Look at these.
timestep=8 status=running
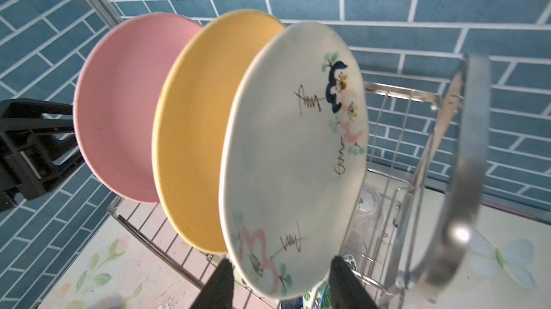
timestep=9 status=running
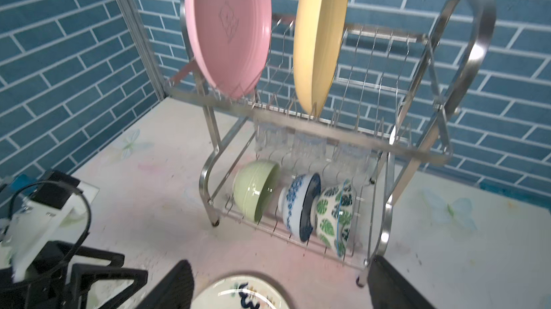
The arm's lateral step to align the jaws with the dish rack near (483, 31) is 7in to the right.
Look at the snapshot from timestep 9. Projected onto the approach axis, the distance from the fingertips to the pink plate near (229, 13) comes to 12in.
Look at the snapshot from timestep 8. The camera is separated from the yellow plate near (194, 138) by 6in.
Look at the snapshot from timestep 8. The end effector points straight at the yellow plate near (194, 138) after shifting 2in to the left and 1in up.
